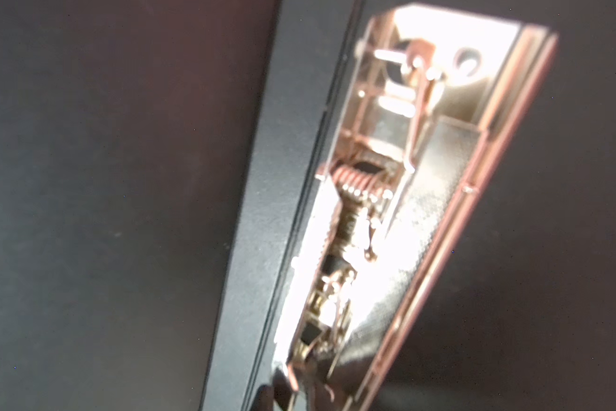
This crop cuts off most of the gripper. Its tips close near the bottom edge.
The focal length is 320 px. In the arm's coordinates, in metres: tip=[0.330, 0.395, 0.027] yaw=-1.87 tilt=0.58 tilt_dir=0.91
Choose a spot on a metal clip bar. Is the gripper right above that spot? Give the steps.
Metal clip bar: at (390, 212)
Where the gripper would land: (289, 393)
Gap right in the picture ≈ 0.025 m
Gap up in the picture ≈ 0.056 m
Picture right, in the arm's axes = (cos(yaw), sin(yaw)) = (cos(-1.87), sin(-1.87)) = (-0.295, -0.956)
Picture up, in the arm's axes = (-sin(yaw), cos(yaw)) = (0.956, -0.295)
Move = gap right · picture right + gap up · picture up = 0.025 · (-0.295, -0.956) + 0.056 · (0.956, -0.295) = (0.046, -0.040) m
Goal = tip + move = (0.330, 0.395) + (0.046, -0.040) = (0.376, 0.355) m
Length of the move = √(0.046² + (-0.040)²) = 0.061 m
Lined up (within 0.02 m)? 0.061 ≥ 0.02, so no
